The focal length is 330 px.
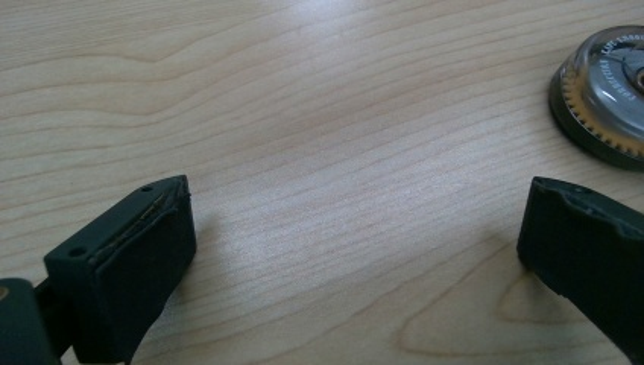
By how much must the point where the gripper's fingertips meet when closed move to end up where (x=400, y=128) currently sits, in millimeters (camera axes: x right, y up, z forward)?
(17, 20, 0)

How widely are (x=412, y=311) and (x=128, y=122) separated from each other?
110 mm

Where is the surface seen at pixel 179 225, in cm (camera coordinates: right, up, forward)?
(-3.3, -1.0, 7.7)

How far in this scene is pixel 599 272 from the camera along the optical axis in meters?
0.06

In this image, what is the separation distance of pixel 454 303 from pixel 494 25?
0.363 ft

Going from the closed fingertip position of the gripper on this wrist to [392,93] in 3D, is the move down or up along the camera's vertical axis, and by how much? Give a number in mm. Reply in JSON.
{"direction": "up", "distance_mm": 34}

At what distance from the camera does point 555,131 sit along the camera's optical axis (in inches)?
4.37

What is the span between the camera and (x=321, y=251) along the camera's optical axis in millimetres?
95

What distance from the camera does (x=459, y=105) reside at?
4.55 inches

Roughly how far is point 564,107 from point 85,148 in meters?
0.16

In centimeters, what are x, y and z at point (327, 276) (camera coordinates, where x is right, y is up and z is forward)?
(0.1, -2.6, 9.2)

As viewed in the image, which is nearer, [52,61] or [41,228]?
[41,228]

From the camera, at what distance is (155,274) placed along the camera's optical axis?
0.07 m

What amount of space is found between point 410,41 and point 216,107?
7.8 cm

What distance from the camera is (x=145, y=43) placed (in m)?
0.13

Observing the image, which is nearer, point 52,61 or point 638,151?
point 638,151

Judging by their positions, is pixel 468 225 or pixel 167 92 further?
pixel 167 92

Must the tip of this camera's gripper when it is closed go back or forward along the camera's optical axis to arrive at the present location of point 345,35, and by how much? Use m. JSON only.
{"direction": "forward", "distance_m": 0.019}

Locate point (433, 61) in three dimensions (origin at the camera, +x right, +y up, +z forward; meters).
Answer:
(0.042, 0.046, 0.124)

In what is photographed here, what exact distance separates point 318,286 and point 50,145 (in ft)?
0.33

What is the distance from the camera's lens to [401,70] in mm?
123

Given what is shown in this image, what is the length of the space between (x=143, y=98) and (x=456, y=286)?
0.396 ft

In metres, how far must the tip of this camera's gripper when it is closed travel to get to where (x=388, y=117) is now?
0.03

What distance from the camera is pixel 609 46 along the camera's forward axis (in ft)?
0.35

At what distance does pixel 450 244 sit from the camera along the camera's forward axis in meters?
0.10
